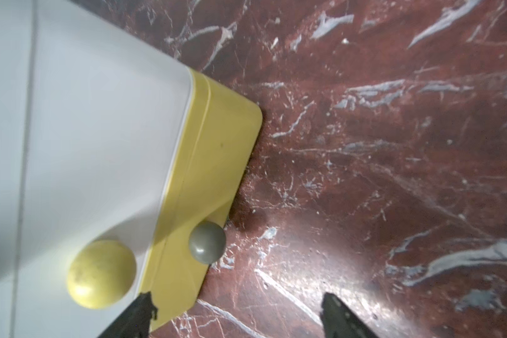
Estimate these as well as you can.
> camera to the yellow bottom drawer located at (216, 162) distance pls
The z-distance from the camera to the yellow bottom drawer located at (216, 162) is 14.5 centimeters.
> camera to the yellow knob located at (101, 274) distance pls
The z-distance from the camera to the yellow knob located at (101, 274) is 9.1 centimeters.
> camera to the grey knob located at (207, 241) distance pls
The z-distance from the camera to the grey knob located at (207, 241) is 14.8 centimeters.
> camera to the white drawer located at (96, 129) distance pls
The z-distance from the camera to the white drawer located at (96, 129) is 8.4 centimeters.
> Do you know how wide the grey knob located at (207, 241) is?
The real width of the grey knob located at (207, 241) is roughly 2.7 centimeters.
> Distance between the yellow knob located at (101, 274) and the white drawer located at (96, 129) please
Straight-line distance, the yellow knob located at (101, 274) to the white drawer located at (96, 129): 5.7 centimeters.
